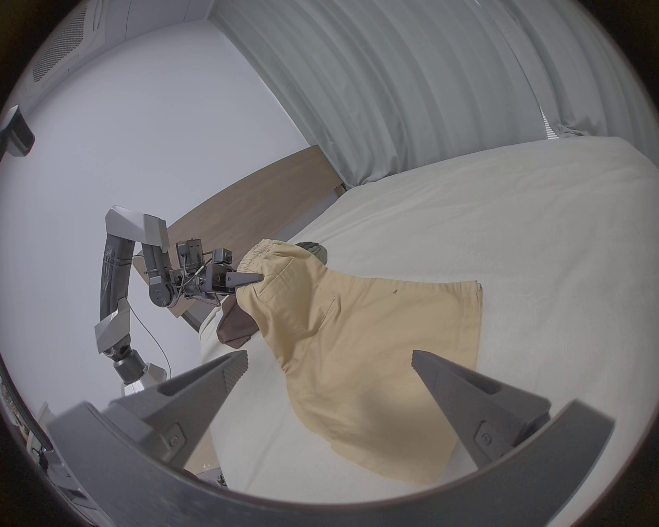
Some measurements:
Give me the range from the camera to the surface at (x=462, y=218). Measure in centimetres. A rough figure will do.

Maybe 35 centimetres.

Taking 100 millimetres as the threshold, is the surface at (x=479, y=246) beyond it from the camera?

Yes.

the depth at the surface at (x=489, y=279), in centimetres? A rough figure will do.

The surface at (x=489, y=279) sits about 21 centimetres away.

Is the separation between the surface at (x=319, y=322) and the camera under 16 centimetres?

No.

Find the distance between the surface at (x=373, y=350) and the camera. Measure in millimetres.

The surface at (x=373, y=350) sits about 238 millimetres away.

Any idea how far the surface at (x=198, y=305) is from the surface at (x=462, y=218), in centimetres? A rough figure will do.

Around 118 centimetres, point to point.

